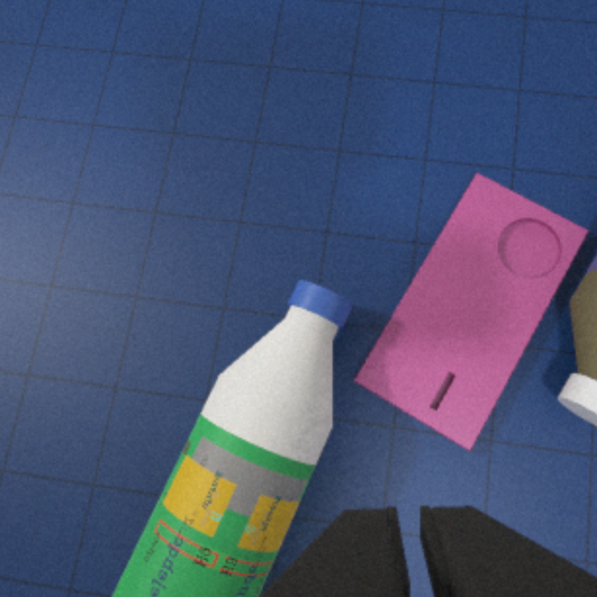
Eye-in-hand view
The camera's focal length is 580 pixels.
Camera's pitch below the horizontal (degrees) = 76
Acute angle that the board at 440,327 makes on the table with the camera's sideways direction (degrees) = 58
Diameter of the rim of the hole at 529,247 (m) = 0.03
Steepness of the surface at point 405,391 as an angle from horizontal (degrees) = 0
